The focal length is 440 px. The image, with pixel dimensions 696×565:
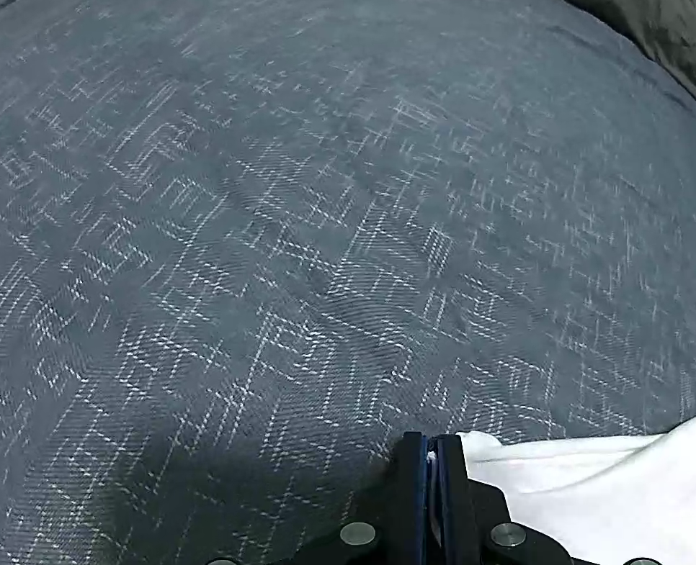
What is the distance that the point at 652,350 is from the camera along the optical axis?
0.171 metres

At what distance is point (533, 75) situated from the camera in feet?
0.959

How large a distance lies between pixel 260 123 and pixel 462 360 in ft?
0.423

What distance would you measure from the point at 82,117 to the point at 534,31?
392 mm

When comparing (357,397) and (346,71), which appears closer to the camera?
(357,397)

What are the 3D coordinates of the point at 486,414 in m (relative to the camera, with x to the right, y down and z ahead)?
(0.044, 0.043, 0.135)

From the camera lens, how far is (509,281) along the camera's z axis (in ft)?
0.558

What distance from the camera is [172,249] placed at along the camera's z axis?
14.0 centimetres

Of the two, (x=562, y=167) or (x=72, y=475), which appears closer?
(x=72, y=475)

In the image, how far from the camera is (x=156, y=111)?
173 mm

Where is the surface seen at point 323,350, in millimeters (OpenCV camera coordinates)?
(-7, 20, 133)

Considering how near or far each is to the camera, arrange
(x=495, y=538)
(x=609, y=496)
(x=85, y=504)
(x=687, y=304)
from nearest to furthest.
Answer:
(x=495, y=538) → (x=85, y=504) → (x=609, y=496) → (x=687, y=304)

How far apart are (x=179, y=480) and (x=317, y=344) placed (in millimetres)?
57

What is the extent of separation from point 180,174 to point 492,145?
0.156 metres

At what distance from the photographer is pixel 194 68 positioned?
196 millimetres

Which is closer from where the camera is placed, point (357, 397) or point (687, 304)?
point (357, 397)

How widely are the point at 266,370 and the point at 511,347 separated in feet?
0.286

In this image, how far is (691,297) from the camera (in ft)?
0.670

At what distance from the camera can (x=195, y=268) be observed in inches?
5.45

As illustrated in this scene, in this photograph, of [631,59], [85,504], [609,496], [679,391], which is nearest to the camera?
[85,504]

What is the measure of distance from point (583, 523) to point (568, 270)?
0.368ft

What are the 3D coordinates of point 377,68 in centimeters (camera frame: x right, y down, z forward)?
(1.2, -12.3, 23.5)

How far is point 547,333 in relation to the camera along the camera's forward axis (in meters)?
0.160
